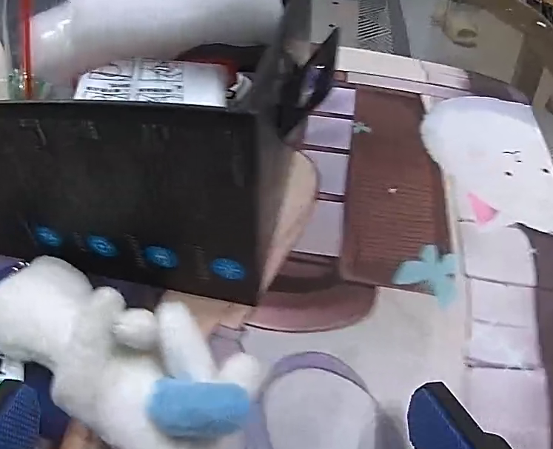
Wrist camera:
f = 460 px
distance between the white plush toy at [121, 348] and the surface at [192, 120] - 6.2 cm
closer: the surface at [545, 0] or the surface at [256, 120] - the surface at [256, 120]
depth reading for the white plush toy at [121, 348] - 11.2 cm
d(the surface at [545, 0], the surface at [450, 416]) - 254.1 cm
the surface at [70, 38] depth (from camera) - 13.4 cm
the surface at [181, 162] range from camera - 10.9 cm
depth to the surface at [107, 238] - 13.7 cm
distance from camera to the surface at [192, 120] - 10.0 cm
